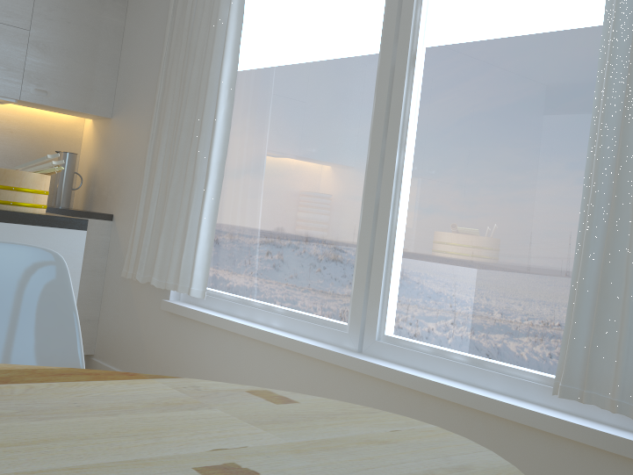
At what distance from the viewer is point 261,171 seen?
150 inches

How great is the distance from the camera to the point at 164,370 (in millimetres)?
4112

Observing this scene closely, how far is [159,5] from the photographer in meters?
4.52

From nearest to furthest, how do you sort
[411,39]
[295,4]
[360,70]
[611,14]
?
[611,14], [411,39], [360,70], [295,4]

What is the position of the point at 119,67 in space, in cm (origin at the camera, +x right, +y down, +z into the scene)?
(-125, -108, 483)

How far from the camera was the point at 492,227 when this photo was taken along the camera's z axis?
2.79 metres

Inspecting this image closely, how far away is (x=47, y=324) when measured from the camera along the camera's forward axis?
68.5 inches

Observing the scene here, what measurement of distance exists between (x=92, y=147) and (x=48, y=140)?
0.95ft

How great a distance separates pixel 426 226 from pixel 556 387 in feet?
2.72

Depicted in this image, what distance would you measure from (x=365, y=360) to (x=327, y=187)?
0.82 meters

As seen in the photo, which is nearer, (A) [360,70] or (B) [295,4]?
(A) [360,70]

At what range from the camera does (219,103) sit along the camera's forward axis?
3.83 m

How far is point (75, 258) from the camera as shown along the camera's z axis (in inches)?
105

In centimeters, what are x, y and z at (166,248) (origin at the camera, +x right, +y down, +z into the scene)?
(-77, 6, 398)

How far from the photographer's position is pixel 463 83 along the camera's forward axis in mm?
2931

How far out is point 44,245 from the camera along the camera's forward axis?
8.46 ft

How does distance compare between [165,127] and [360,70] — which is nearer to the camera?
[360,70]

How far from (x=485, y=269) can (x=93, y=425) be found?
1.99m

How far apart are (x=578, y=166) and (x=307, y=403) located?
63.1 inches

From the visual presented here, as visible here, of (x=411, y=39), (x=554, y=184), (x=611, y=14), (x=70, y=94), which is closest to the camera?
(x=611, y=14)

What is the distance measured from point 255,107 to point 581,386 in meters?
2.19

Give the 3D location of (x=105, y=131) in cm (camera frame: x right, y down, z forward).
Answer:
(-135, -68, 489)

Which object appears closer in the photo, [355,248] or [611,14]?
[611,14]
